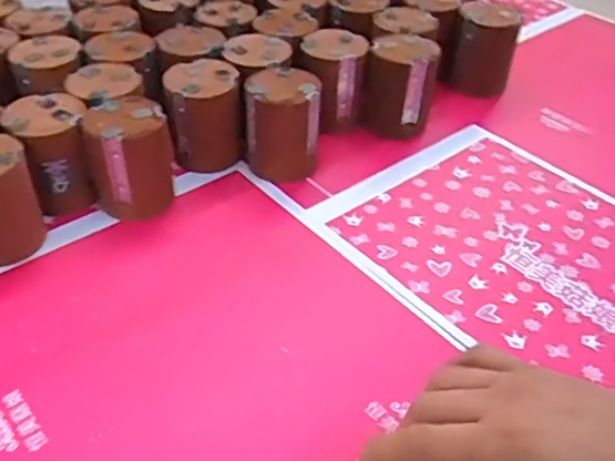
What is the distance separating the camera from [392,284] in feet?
1.94

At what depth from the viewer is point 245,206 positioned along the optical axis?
26.42 inches

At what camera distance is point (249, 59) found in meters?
0.70

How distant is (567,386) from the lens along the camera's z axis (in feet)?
1.10

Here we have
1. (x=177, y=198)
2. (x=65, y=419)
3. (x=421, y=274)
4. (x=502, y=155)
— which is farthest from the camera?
(x=502, y=155)

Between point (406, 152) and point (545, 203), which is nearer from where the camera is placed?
point (545, 203)

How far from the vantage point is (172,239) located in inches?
25.02

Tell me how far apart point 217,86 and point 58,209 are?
209mm

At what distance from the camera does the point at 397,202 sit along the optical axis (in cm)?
68.1

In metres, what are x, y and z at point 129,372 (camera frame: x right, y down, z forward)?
(-0.146, 0.116, 0.516)

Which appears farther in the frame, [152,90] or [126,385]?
[152,90]

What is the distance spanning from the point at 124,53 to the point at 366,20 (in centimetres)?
29.1

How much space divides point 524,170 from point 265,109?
30.0cm

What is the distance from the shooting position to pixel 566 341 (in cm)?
54.8

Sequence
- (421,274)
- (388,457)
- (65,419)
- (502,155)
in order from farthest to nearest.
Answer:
(502,155)
(421,274)
(65,419)
(388,457)

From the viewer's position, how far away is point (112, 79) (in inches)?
25.88

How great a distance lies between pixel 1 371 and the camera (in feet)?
1.65

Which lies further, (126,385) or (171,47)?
(171,47)

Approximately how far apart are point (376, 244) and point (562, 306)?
174 mm

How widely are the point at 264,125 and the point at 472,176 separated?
240 mm

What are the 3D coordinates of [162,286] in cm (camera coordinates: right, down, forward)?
(-13.7, 5.3, 59.7)

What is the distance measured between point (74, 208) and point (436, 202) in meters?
0.38

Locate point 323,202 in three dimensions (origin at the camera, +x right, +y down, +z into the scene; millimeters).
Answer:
(16, -30, 678)
